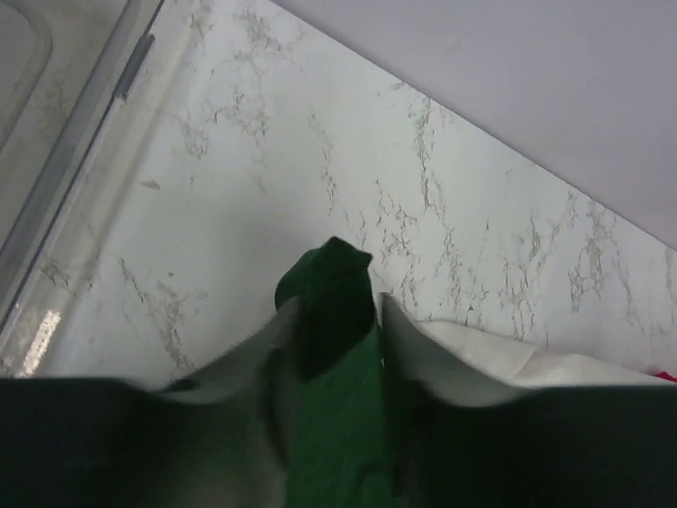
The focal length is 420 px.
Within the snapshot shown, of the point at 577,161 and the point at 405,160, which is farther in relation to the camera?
the point at 577,161

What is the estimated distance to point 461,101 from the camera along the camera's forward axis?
15.04 inches

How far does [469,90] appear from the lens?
1.196ft

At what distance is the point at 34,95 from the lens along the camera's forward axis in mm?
252

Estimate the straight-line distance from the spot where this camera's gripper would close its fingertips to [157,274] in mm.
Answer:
180

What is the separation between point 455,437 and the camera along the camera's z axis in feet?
0.189

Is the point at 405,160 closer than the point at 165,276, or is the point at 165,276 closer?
the point at 165,276

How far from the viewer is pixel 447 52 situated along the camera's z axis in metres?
0.327

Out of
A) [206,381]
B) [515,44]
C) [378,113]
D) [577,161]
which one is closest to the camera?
[206,381]

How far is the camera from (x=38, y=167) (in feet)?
0.823

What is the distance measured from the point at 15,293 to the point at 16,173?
0.072 meters

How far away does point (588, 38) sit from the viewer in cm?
27.7

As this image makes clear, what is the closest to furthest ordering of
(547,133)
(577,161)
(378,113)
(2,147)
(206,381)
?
(206,381), (2,147), (378,113), (547,133), (577,161)

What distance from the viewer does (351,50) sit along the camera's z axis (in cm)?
35.3

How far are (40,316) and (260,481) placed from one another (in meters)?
0.233

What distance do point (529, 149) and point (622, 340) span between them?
0.890 feet

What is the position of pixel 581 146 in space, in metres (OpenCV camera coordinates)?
(0.228, -0.105, 0.396)

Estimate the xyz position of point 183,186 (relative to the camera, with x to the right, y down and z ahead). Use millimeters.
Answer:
(-112, -48, 289)

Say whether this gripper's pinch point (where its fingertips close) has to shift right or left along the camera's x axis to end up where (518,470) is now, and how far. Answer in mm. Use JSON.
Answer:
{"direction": "right", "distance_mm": 21}

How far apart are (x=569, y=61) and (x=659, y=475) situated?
13.57 inches

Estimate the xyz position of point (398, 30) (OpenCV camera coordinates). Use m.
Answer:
(0.042, -0.175, 0.319)

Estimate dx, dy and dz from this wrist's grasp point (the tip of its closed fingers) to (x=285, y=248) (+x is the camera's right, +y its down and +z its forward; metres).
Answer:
(-0.044, -0.024, 0.170)

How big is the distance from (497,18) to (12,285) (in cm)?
35.5

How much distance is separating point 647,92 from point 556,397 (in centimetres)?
36.7

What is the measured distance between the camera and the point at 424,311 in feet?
1.227

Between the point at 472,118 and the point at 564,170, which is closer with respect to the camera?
the point at 472,118

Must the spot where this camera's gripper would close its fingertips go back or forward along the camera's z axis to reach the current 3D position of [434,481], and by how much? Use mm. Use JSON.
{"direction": "back", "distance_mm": 76}
